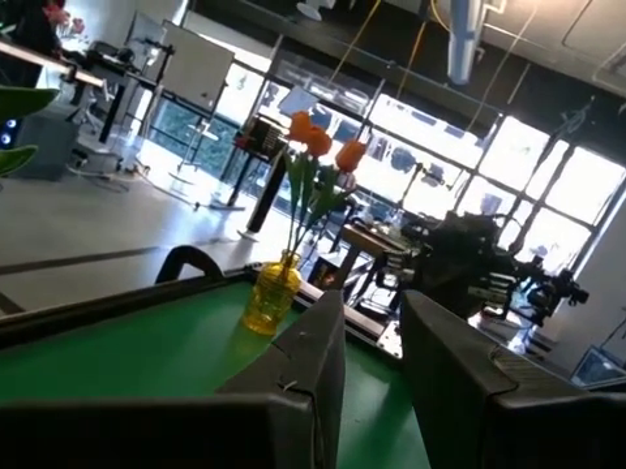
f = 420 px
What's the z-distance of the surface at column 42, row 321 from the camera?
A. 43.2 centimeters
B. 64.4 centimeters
A.

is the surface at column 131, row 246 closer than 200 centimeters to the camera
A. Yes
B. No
B.

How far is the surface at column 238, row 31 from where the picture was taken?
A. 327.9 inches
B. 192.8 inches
B.

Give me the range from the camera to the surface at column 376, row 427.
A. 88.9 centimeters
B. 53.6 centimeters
B.

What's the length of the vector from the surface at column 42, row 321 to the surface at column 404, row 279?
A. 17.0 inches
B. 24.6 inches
A.

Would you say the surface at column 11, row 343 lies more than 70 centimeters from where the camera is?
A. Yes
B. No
B.

